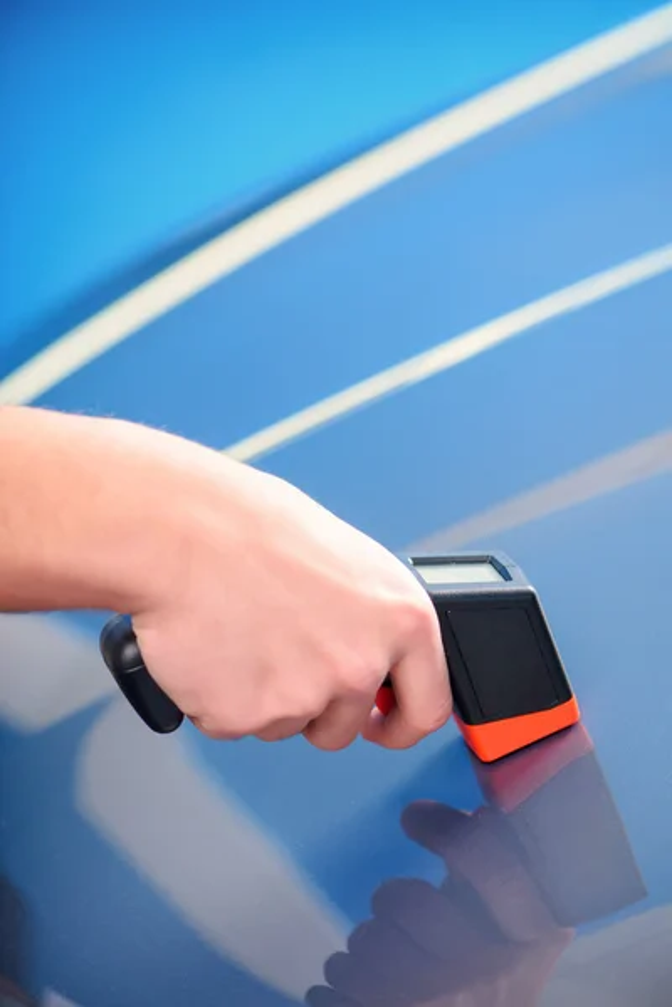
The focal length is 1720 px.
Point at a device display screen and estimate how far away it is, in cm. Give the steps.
Location: (459, 573)
Opposite edges: (415, 568), (503, 578)
Size in the image = sqrt((503 - 415)**2 + (578 - 568)**2) = 89 px
True size ~ 3.7 cm
Distance from the camera = focal length * true size / size in the image = 1720 * 3.7 / 89 = 71.5 cm
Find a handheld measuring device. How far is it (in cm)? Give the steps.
Location: (474, 653)
Opposite edges: (108, 667), (558, 653)
Size in the image = sqrt((558 - 108)**2 + (667 - 653)**2) = 450 px
True size ~ 18.3 cm
Distance from the camera = focal length * true size / size in the image = 1720 * 18.3 / 450 = 69.9 cm
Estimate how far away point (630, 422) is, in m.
0.94
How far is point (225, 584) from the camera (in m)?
0.58
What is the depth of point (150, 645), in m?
0.59
